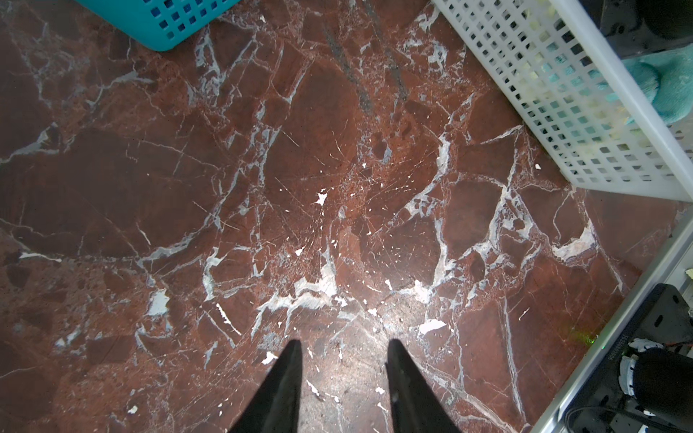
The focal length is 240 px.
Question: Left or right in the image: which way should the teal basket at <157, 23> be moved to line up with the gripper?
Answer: right

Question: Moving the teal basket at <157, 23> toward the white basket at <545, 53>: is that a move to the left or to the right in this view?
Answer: right

